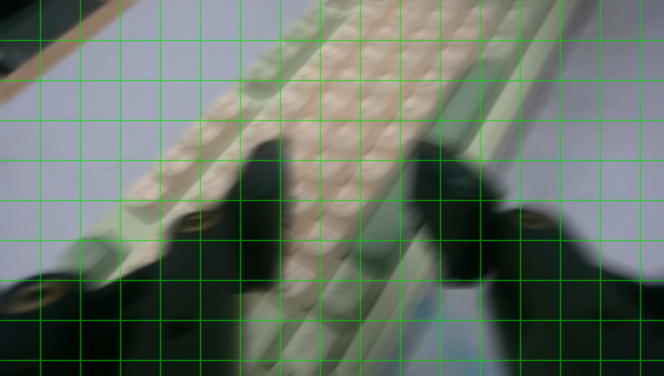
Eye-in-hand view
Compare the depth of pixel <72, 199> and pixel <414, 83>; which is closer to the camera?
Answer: Pixel <414, 83>.
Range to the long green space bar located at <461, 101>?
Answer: Roughly 6.2 in.
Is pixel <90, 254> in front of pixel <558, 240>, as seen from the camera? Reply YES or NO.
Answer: NO.
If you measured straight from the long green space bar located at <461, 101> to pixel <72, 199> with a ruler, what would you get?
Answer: Roughly 9.5 in.
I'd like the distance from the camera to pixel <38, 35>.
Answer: Roughly 48.6 in.
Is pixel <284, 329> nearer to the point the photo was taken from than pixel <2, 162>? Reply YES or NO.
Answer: YES.
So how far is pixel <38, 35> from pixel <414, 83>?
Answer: Roughly 63.8 in.
